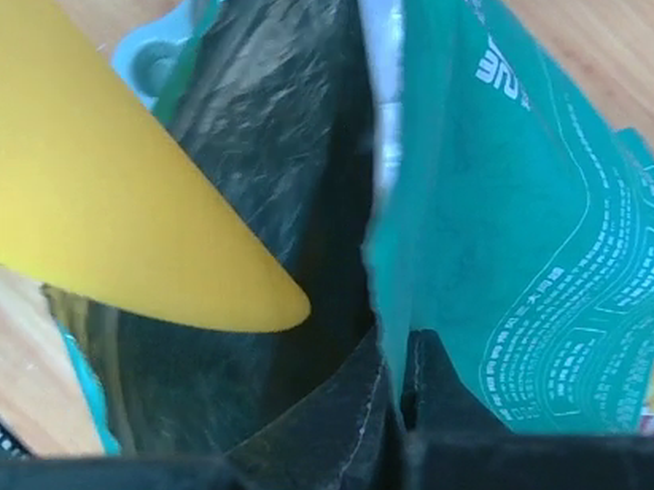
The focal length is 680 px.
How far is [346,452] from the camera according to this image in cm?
8.1

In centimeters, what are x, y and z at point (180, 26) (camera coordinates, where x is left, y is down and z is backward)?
(8.5, -13.0, -42.3)

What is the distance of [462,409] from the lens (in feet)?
0.303

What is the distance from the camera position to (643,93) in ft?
1.431

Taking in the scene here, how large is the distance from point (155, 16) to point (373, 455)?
0.448 m

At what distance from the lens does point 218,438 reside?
14.4 centimetres

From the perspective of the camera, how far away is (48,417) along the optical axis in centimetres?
48.2

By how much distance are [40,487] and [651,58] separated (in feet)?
1.587

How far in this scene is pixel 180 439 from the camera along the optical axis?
14.3cm

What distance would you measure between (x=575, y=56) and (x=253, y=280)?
15.82 inches

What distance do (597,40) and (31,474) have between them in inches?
18.67

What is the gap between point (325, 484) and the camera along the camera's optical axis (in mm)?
67

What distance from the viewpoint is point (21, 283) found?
48.6 cm

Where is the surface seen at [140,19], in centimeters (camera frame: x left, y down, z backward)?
(12.1, -15.0, -47.8)
